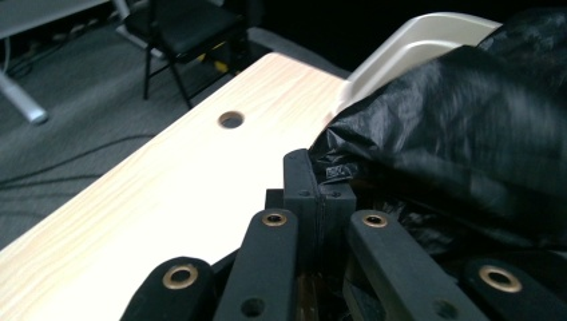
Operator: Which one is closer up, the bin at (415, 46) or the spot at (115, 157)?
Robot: the bin at (415, 46)
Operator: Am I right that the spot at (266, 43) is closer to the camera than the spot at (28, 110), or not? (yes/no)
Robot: no
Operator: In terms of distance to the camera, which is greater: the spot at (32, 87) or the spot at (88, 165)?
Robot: the spot at (32, 87)
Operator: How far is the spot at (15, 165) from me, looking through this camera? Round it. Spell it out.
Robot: four feet
